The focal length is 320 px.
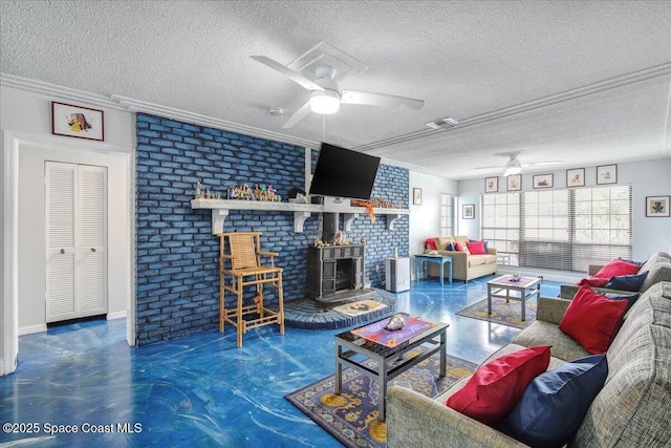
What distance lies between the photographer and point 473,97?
3004 millimetres

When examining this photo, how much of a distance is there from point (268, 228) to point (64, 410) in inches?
106

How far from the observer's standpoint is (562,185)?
669 centimetres

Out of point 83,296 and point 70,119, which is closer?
point 70,119

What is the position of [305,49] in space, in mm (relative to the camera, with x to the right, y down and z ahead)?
(-204, -1189, 2164)

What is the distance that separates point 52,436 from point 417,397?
7.49 feet

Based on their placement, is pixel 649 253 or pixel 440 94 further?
pixel 649 253

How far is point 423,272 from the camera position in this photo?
7.02 meters

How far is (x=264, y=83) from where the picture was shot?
2.70 m

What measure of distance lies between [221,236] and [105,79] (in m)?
1.84

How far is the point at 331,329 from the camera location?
3.80 m

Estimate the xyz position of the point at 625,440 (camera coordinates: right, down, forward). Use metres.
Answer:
(0.81, 0.60, 0.89)

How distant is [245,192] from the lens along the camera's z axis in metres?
3.97

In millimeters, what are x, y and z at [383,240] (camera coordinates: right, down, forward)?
(941, 331, 6246)

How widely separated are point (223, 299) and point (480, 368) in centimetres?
311

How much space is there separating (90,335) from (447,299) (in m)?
4.90

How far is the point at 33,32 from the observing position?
1.98m

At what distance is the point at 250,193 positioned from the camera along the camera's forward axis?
4000mm

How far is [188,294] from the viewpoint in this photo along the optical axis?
11.9 ft

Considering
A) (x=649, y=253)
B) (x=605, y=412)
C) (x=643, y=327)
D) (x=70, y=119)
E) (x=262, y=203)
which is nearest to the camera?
(x=605, y=412)

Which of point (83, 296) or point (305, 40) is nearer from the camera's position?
point (305, 40)

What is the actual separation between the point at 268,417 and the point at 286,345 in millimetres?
1182

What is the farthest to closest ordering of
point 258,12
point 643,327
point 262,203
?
point 262,203 > point 258,12 > point 643,327
